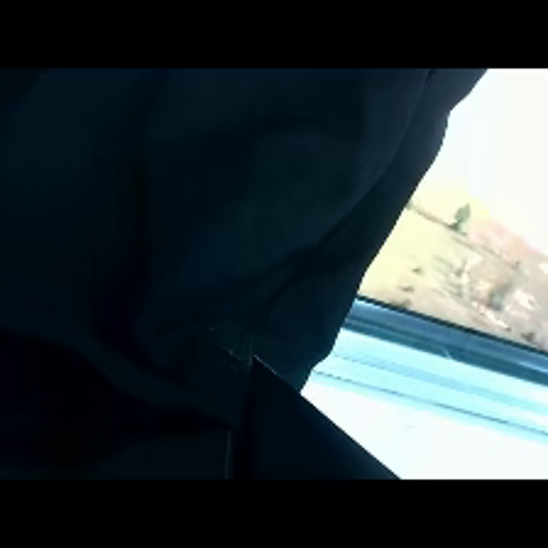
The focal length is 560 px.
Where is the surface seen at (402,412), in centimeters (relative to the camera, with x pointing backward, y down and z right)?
(-44.4, 8.7, 13.0)

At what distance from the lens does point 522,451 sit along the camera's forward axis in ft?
1.510

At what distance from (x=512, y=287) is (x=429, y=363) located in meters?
0.080

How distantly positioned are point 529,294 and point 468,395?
9.1 centimetres

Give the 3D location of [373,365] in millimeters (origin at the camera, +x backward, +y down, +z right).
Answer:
(-427, 48, 103)

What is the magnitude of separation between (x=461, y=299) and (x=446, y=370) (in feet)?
0.196

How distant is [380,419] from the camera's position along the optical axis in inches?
17.57

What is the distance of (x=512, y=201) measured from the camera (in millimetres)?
371

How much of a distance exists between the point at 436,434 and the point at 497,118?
9.60 inches

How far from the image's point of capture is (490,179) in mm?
365

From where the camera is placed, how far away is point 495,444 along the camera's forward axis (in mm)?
457

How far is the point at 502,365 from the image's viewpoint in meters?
0.429

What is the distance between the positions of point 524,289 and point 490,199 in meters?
0.076

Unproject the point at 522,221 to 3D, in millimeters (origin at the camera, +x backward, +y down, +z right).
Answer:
(-377, -55, 191)

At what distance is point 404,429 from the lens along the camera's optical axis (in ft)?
1.478

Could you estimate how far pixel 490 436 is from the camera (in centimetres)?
45.4

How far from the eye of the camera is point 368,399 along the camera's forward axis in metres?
0.439

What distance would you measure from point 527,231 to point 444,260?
0.185 ft
